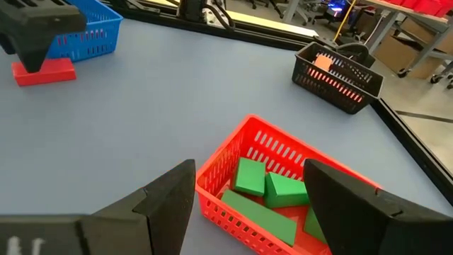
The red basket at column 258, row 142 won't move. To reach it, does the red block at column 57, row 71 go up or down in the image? down
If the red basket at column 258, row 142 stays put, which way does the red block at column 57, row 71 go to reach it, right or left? right
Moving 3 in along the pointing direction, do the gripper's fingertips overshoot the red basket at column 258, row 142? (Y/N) N
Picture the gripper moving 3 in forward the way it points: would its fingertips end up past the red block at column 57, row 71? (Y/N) N
